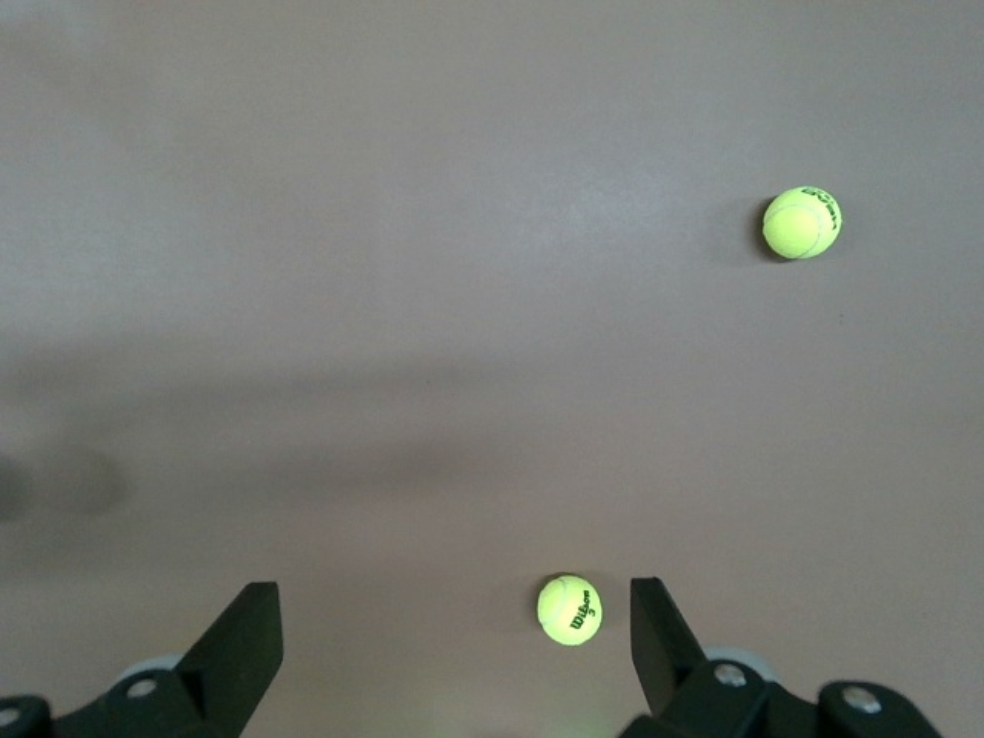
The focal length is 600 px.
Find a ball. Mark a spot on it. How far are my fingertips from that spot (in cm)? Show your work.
Where the fingertips would meet: at (456, 587), depth ≈ 16.4 cm
Ball: at (569, 609), depth ≈ 60.3 cm
Ahead = object depth - fingertip depth = 60.3 - 16.4 = 43.9 cm
Right of the fingertips ≈ 8.6 cm
Down from the fingertips ≈ 18.3 cm
Distance = √(ahead² + right² + down²) = √(43.9² + 8.6² + 18.3²) = 48.3 cm
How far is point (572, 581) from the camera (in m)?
0.626
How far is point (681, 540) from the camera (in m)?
0.651
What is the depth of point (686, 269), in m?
0.601
